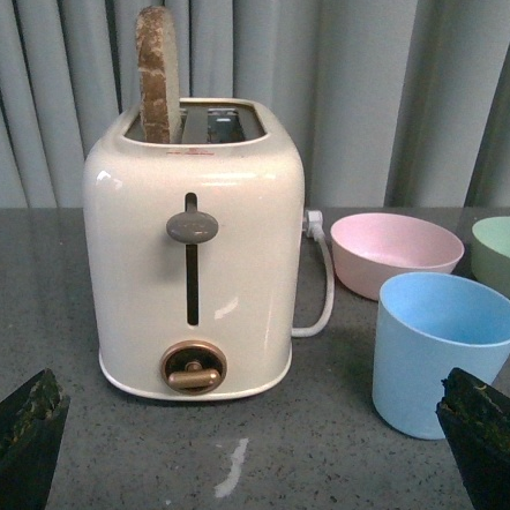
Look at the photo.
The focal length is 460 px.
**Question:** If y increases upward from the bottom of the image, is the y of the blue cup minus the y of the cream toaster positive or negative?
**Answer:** Negative.

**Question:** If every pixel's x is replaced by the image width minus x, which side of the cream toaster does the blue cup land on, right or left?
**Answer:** Left.

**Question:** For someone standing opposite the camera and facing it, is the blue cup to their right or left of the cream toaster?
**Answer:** Left.

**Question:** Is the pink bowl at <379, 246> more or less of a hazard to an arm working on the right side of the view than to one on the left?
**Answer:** More.

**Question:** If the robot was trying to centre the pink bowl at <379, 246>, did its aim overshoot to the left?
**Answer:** Yes.

